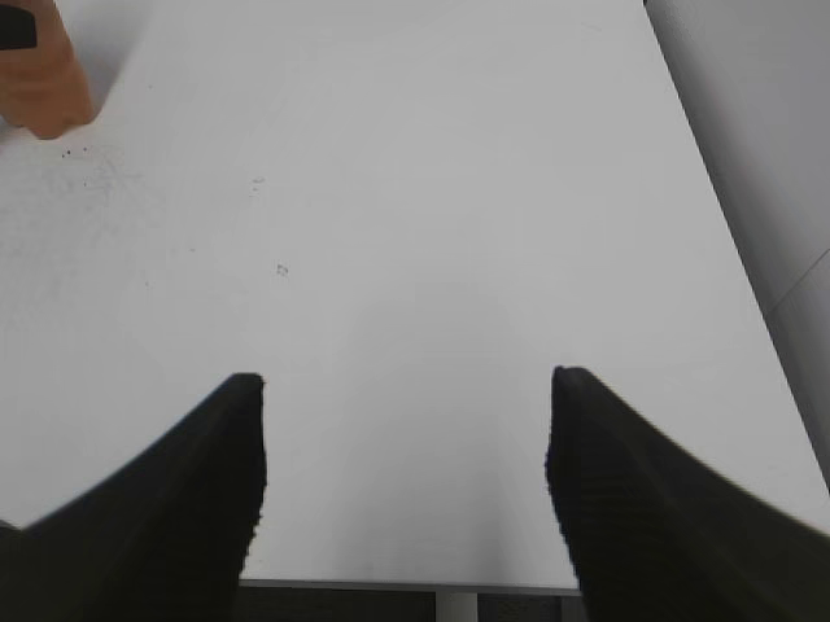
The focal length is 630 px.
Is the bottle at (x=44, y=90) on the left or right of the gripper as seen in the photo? Left.
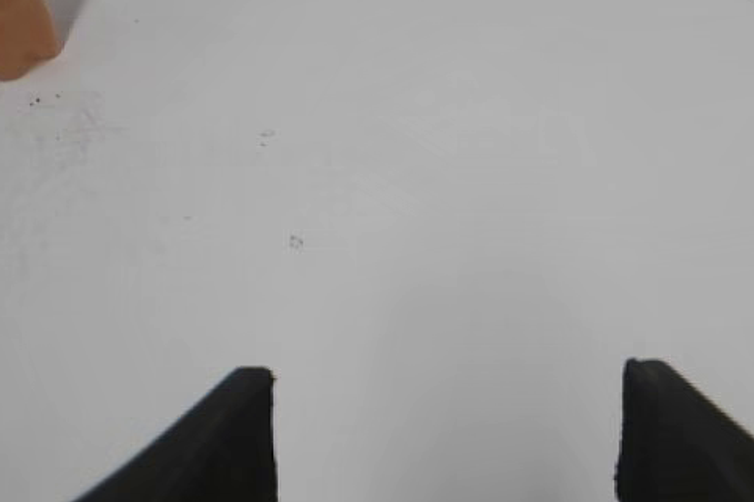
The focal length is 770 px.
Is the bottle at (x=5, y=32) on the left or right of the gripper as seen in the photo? Left.
